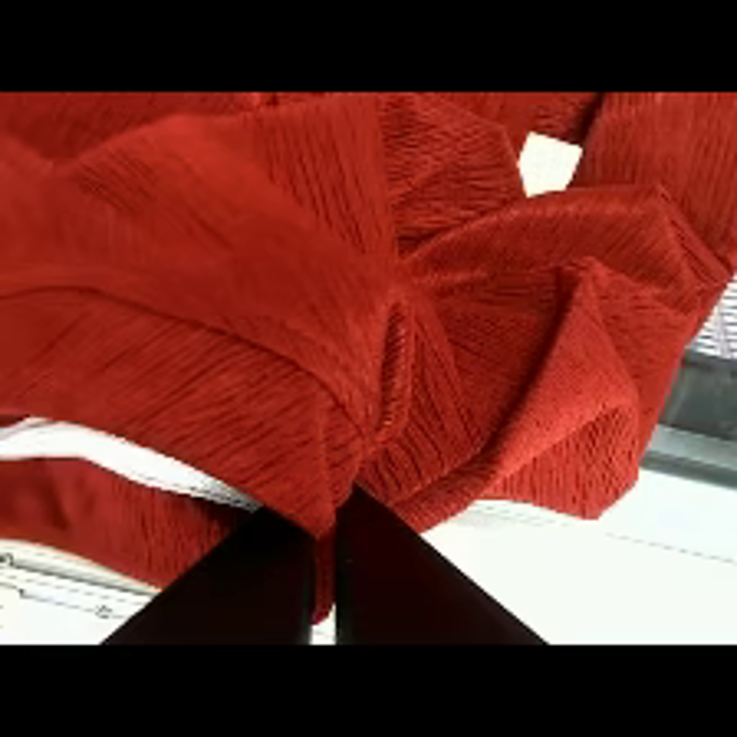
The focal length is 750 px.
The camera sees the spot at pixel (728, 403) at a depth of 12.1 in.
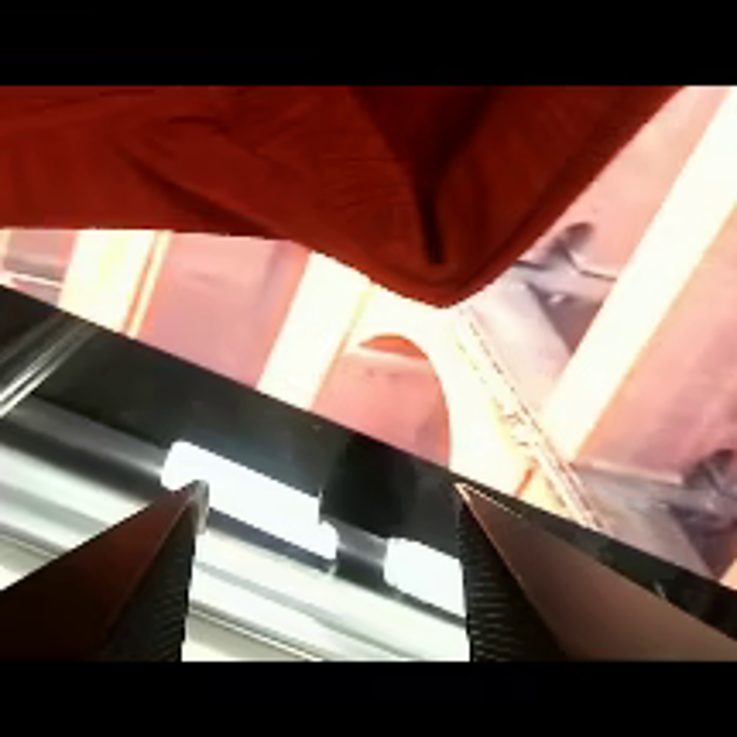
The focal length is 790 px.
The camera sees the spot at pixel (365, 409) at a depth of 10.5 in.
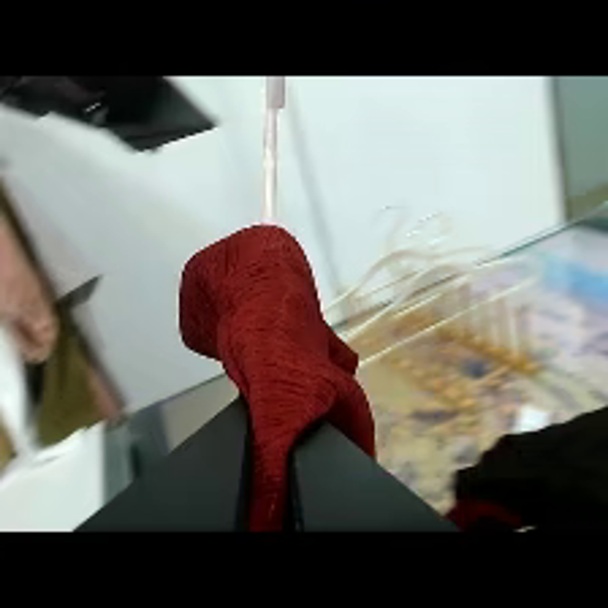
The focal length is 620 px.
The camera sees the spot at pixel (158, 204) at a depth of 44.6 in.
